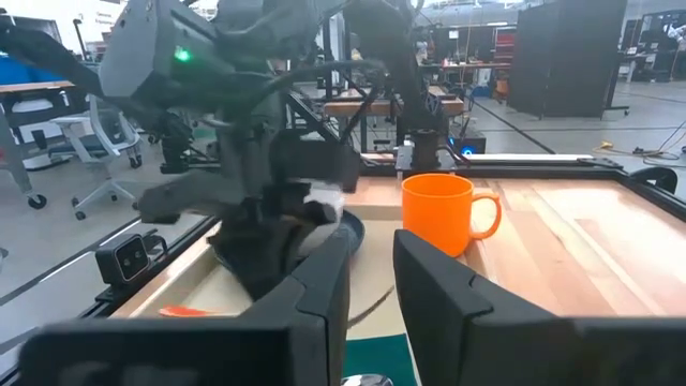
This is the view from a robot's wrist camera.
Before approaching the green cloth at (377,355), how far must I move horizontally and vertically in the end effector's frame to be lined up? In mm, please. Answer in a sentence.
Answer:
The in-plane displacement from the gripper axis to the green cloth at (377,355) amounts to 18 millimetres right and 176 millimetres down.
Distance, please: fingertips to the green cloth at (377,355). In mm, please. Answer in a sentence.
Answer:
Right now, the green cloth at (377,355) is 218 millimetres from the gripper tips.
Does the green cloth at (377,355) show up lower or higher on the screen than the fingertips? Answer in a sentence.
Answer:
The green cloth at (377,355) is lower in the image.
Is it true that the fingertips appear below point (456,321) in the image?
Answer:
No.
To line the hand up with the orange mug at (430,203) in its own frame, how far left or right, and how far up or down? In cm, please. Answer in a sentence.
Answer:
Aligning the claw with the orange mug at (430,203) in gripper coordinates takes 8.9 centimetres right and 9.8 centimetres down.
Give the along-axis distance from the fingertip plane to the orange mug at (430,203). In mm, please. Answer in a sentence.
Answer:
Projected onto the approach axis, the distance from the fingertips to the orange mug at (430,203) comes to 275 millimetres.
